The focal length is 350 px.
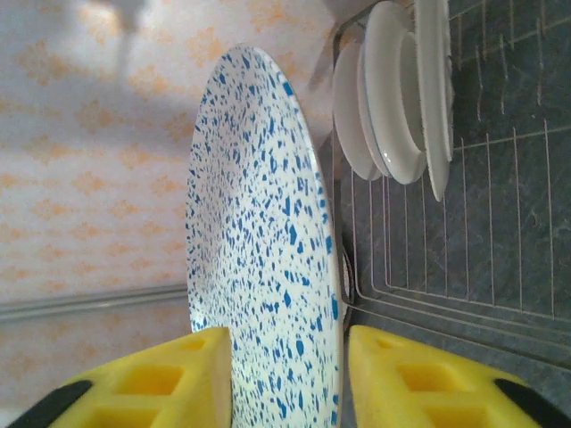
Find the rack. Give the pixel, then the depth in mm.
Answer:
[419,267], 517 mm

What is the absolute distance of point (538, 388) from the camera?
388mm

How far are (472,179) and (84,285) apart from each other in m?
0.856

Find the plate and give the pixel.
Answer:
(259, 224)

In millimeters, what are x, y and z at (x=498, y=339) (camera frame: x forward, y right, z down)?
(423, 256, 157)

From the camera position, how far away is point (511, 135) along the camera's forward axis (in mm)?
409

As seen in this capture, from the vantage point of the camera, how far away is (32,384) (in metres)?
0.740

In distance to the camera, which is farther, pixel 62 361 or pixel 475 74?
pixel 62 361

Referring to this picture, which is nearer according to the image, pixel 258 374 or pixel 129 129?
pixel 258 374

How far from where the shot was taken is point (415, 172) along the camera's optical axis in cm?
39.6

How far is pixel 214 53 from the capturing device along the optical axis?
1.576 ft

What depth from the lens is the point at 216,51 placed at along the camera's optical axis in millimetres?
477

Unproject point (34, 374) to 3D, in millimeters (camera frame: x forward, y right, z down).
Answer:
(753, -555, 355)

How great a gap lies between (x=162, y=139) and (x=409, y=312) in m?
0.477

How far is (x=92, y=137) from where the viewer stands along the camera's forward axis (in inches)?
20.43

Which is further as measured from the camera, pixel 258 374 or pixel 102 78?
pixel 102 78

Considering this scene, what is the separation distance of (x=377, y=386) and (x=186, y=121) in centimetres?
54.9

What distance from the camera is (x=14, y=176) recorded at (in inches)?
20.77

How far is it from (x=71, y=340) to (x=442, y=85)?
36.70 inches
